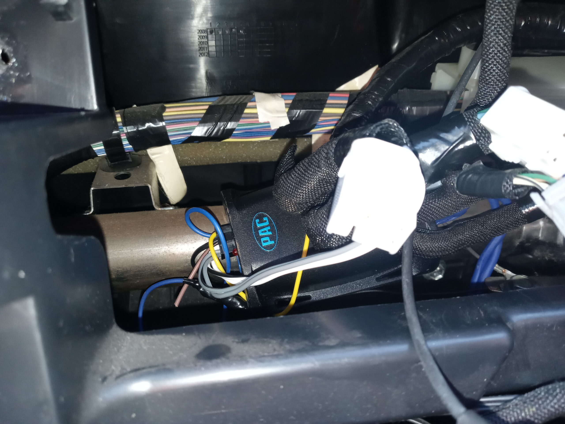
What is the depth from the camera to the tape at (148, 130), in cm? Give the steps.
Edge pixels: (121, 118), (165, 108)
True size parallel to the image plane ≈ 2.7 cm
Apparent size = √((165 - 121)² + (118 - 108)²) = 45 px
Focal length ≈ 460 px
Distance from the camera = focal length × true size / apparent size = 460 × 2.7 / 45 = 27.6 cm
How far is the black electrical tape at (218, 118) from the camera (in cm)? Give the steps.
Edge pixels: (183, 143), (252, 95)
True size parallel to the image plane ≈ 5.1 cm
Apparent size = √((252 - 183)² + (143 - 95)²) = 84 px
Distance from the camera = focal length × true size / apparent size = 460 × 5.1 / 84 = 27.9 cm
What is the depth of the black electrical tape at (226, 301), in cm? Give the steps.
Edge pixels: (182, 282), (248, 307)
True size parallel to the image plane ≈ 3.8 cm
Apparent size = √((248 - 182)² + (307 - 282)²) = 71 px
Distance from the camera = focal length × true size / apparent size = 460 × 3.8 / 71 = 24.6 cm
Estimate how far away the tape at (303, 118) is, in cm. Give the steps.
Edge pixels: (270, 138), (329, 93)
True size parallel to the image plane ≈ 4.7 cm
Apparent size = √((329 - 270)² + (138 - 93)²) = 74 px
Distance from the camera = focal length × true size / apparent size = 460 × 4.7 / 74 = 29.2 cm
